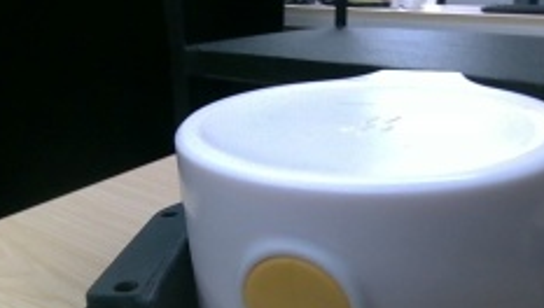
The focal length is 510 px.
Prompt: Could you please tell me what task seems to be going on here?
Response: The camera seems to be viewing a round white object up close, perhaps to handle it or press its button-like part, though the exact task isn't clear.

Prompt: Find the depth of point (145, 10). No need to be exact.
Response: It's about 1.42 meters away.

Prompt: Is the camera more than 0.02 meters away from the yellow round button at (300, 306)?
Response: yes

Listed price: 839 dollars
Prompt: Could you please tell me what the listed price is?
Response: The listed price is 839 dollars.

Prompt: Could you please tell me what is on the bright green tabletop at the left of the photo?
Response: The tabletop is actually a light wood colour rather than bright green, and a dark piece with holes is on it.

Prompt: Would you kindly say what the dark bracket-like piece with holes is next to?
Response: The dark piece with holes is next to the round white object, on its left side.

